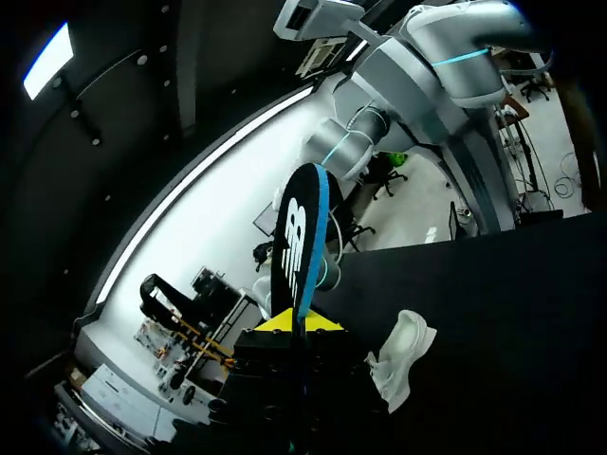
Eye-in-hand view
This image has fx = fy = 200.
Is the camera more than 2 meters away from the point at (215, 194)? Yes or no? Answer: Yes
Can you tell how far the point at (333, 63) is from the camera? Answer: 3.11 meters
How distant is the point at (398, 232) from the point at (333, 63)? Answer: 3.76 meters
Tell me the distance between the camera and the point at (210, 102). Answer: 2.69 meters
Is the point at (317, 320) more distant from the camera than 0.058 meters? Yes or no? Answer: Yes
Estimate how far from the lens the point at (349, 190) is. Answer: 4.12 meters
Quick check: how far is the point at (317, 320) from the point at (349, 190)? Answer: 4.26 meters
How much distance separates the camera from the point at (398, 232)? Answer: 2.06 meters
